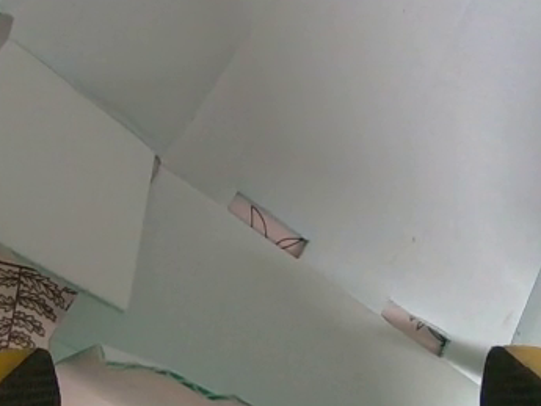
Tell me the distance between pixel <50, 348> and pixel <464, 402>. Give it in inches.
3.9
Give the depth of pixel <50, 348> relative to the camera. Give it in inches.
4.7
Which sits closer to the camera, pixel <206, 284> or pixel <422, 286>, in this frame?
pixel <206, 284>
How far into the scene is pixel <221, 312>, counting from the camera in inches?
5.1
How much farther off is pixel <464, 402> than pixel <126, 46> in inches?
1.1
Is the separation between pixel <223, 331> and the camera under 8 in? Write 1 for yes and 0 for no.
1
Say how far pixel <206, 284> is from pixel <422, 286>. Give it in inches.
2.3
